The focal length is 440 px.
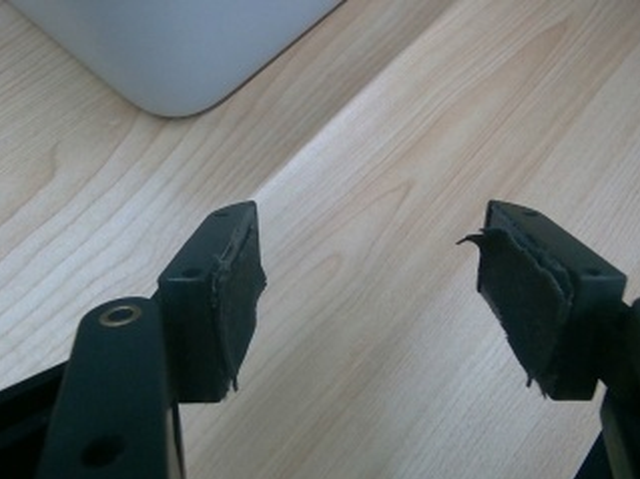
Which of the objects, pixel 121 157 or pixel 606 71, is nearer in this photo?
pixel 121 157

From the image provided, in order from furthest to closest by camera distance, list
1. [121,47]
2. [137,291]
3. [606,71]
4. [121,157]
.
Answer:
[606,71], [121,157], [137,291], [121,47]

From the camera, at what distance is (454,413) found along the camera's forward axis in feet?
0.557

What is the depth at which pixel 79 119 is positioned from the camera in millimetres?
211

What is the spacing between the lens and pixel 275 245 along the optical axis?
192 millimetres

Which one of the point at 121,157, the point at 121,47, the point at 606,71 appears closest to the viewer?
the point at 121,47

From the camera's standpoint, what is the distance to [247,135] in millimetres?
210

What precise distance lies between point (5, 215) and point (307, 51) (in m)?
0.161

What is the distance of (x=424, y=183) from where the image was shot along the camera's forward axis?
0.669ft

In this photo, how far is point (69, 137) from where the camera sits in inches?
8.16

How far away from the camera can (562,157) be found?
0.211 m

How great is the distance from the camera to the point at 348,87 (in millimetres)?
221

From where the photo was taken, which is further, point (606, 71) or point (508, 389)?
point (606, 71)

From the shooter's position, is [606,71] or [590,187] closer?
[590,187]

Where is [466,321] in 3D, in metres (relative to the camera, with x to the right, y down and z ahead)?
(0.062, 0.035, 0.182)

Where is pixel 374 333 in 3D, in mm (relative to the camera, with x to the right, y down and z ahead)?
(23, 39, 180)

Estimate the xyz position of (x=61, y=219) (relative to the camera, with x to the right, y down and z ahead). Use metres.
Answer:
(-0.112, -0.009, 0.194)

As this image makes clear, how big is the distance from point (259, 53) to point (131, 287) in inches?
4.79

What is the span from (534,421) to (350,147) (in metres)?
0.143

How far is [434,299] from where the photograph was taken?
0.607 ft

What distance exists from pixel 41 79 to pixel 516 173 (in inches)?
9.28

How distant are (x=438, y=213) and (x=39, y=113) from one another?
0.193 meters

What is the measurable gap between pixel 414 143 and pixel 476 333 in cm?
9.4
